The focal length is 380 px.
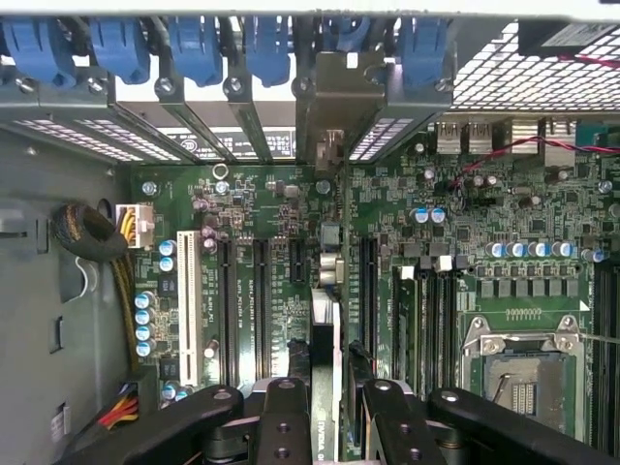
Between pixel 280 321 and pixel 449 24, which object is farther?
pixel 280 321

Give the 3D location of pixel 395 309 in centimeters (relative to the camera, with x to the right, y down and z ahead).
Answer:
(5.1, 4.3, 22.4)

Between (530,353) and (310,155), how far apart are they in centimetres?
17.6

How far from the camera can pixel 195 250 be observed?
0.211 m

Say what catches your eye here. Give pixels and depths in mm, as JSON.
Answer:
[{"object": "gpu", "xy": [325, 339], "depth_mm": 141}]

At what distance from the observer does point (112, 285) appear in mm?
208

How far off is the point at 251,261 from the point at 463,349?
0.447ft

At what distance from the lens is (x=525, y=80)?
14.9 cm

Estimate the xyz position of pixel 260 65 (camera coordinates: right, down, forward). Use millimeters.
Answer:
(-13, -47, 103)

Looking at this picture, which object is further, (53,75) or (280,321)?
(280,321)

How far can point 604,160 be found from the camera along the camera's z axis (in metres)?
0.227

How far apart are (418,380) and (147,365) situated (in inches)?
6.22

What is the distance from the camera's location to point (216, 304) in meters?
0.220

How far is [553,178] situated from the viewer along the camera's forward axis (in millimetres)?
220

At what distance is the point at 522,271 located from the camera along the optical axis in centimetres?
22.6

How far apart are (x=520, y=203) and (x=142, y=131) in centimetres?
20.7

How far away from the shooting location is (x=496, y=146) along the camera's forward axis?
0.207 metres
